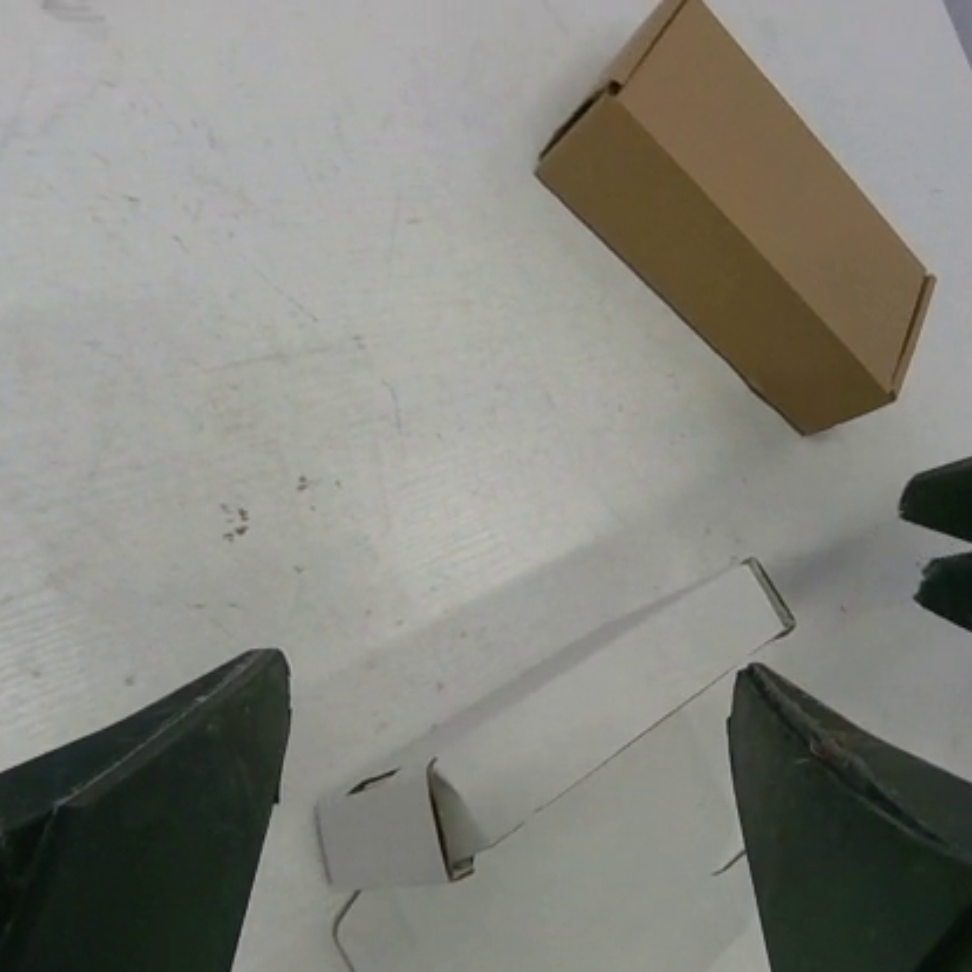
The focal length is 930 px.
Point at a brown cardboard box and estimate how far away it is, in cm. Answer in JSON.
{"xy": [689, 165], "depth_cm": 36.0}
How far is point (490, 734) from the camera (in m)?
0.219
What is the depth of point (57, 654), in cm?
24.5
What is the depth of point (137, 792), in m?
0.095
